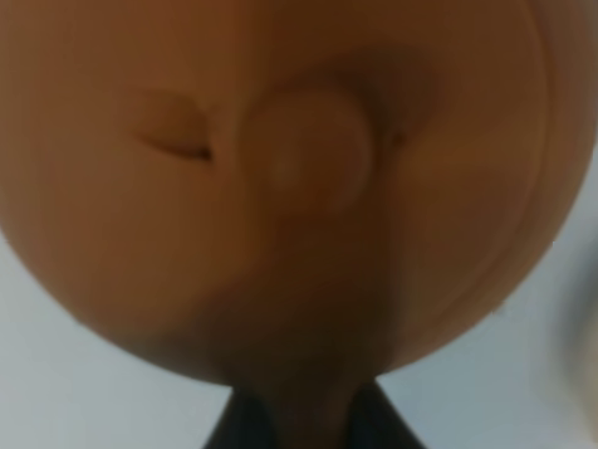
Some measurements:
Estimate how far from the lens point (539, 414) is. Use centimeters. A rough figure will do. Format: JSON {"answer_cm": 29}
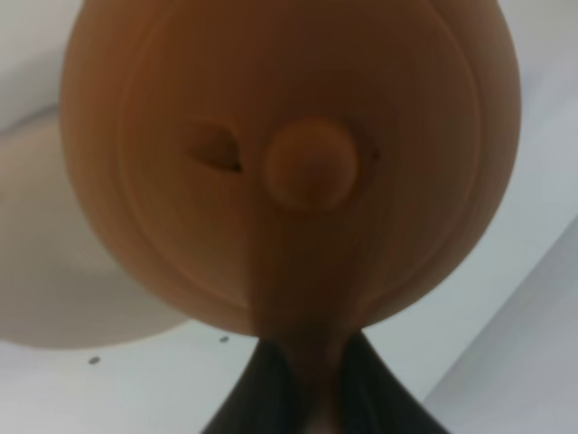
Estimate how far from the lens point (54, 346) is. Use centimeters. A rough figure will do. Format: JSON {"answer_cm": 21}
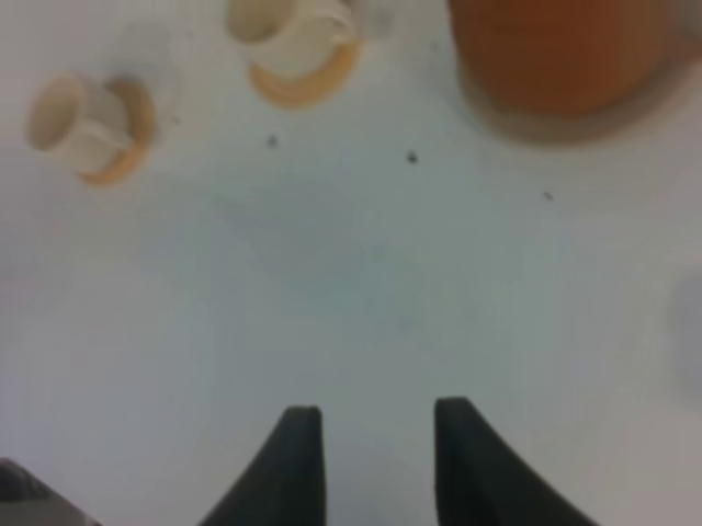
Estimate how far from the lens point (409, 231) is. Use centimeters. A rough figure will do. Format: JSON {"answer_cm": 32}
